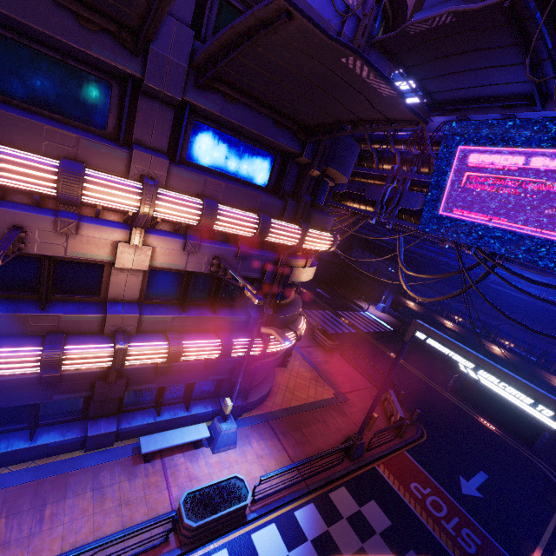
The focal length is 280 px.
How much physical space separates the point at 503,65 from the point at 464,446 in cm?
1914

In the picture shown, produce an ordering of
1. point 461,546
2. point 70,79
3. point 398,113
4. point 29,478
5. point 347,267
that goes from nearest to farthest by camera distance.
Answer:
point 398,113 → point 70,79 → point 29,478 → point 461,546 → point 347,267

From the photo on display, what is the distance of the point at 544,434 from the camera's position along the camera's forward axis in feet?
26.5

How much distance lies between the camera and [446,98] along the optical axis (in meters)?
10.6

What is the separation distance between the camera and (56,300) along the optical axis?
7.97 meters

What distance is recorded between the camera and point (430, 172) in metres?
13.7

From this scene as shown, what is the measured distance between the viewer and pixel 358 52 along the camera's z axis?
4.40m

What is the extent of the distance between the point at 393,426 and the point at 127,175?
1581 cm

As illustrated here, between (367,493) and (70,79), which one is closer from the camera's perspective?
(70,79)

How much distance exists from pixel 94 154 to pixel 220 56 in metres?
3.71

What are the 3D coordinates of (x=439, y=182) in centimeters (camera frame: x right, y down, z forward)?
(666, -397, 1148)

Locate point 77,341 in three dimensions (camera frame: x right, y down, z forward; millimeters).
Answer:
(-5644, 1800, 7836)

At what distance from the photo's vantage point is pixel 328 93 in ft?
20.9

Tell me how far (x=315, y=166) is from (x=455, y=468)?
17031mm

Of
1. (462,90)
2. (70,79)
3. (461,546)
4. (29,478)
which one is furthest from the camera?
(461,546)

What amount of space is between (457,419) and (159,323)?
2101cm

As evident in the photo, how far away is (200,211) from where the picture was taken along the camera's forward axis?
7707 mm

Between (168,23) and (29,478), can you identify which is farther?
(29,478)

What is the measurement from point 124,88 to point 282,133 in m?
4.45

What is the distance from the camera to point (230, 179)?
360 inches

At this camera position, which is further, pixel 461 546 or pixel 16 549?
pixel 461 546

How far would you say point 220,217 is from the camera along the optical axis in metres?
8.05

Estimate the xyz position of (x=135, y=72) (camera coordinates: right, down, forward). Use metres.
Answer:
(-3.32, -4.80, 6.50)
